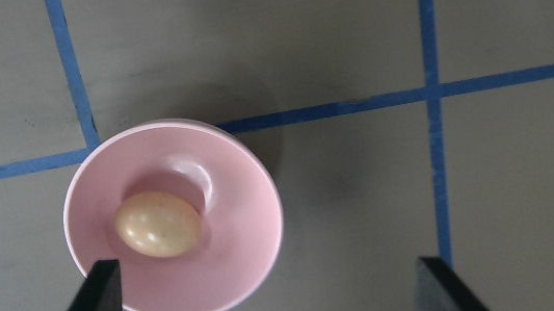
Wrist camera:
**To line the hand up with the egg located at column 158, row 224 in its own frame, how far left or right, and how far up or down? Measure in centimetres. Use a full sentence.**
The sideways and vertical offset from the gripper's axis to the egg located at column 158, row 224 is 6 centimeters left and 5 centimeters down.

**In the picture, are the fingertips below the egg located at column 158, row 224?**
Yes.

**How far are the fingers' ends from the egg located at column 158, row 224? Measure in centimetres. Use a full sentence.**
The distance separating the egg located at column 158, row 224 from the fingertips is 18 centimeters.

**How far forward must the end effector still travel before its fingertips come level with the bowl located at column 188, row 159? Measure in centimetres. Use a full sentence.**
To be level with the bowl located at column 188, row 159, the gripper must still advance 17 centimeters.

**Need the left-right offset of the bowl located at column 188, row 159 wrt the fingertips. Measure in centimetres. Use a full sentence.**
Measured left/right from the fingertips, the bowl located at column 188, row 159 sits 4 centimeters left.

